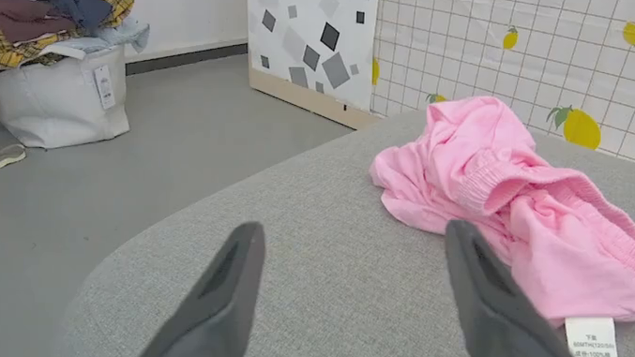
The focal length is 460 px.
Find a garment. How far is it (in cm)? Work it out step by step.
Pixel: (470, 174)
Endpoints: (421, 136), (631, 319)
Apparent size = sqrt((631 - 421)^2 + (319 - 136)^2) = 279 px
True size ≈ 17.1 cm
Depth = focal length * true size / apparent size = 460 * 17.1 / 279 = 28.2 cm
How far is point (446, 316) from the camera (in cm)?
28.1
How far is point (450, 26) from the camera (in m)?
1.036
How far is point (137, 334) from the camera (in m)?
0.288
